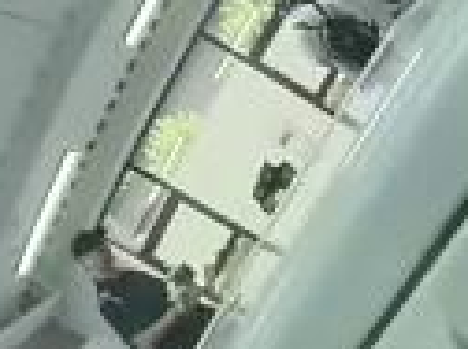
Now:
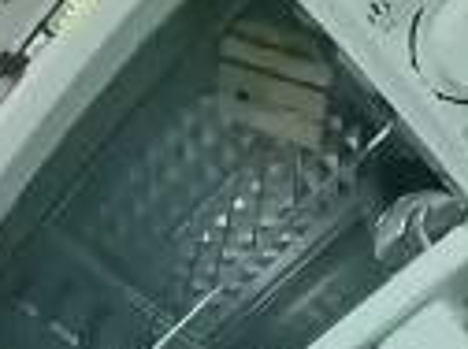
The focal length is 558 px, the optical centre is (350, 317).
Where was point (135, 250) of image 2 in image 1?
out of view
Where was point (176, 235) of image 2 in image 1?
out of view
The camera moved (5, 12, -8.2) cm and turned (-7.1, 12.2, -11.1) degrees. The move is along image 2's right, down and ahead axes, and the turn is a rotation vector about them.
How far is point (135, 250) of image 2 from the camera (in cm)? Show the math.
Same point in image 1: out of view, so can't triangulate
Depth by eye ≈ 51.3 cm
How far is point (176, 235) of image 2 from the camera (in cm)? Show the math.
Same point in image 1: out of view, so can't triangulate
Depth by eye ≈ 50.9 cm
